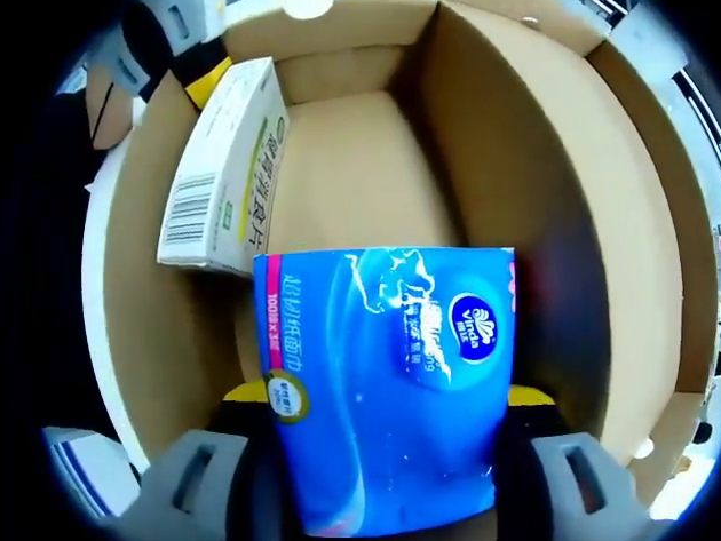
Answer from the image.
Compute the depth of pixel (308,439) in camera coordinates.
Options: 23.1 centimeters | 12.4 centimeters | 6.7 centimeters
6.7 centimeters
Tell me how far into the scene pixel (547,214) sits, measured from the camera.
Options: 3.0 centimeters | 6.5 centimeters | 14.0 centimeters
6.5 centimeters
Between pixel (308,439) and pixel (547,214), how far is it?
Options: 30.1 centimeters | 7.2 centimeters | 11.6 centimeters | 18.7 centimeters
11.6 centimeters
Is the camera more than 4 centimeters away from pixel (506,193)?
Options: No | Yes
Yes
